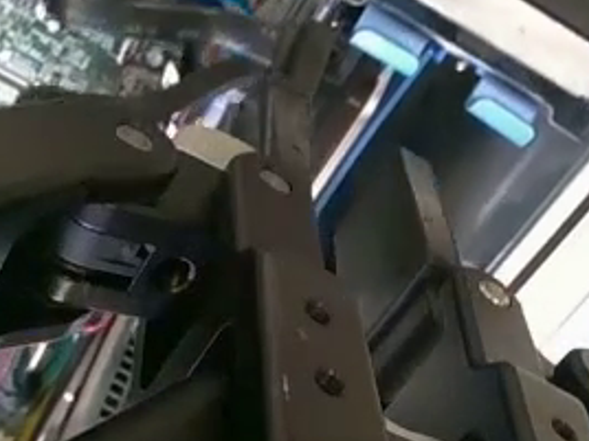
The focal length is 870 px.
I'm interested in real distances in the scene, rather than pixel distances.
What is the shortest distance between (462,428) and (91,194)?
0.052m

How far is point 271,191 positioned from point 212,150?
0.040 feet

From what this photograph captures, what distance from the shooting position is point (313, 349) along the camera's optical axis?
0.088 metres

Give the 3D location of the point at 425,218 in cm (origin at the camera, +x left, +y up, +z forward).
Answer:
(-2.1, 0.0, 13.7)

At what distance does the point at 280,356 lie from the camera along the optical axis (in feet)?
0.276

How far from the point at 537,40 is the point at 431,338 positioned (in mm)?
85

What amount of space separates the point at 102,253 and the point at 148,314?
11 mm

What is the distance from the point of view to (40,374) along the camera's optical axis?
37.1 cm

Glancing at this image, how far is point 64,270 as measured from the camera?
0.106 meters

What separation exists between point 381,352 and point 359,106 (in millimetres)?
95

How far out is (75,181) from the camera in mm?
101

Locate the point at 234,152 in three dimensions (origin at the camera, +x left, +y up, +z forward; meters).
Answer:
(0.009, 0.010, 0.131)

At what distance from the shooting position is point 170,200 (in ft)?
0.366

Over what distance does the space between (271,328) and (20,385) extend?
0.291 metres

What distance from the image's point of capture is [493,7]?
0.176m

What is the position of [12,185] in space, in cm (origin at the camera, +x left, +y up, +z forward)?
(3.0, 0.4, 9.4)

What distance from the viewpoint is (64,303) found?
10.6 cm

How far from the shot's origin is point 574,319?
1.335 feet
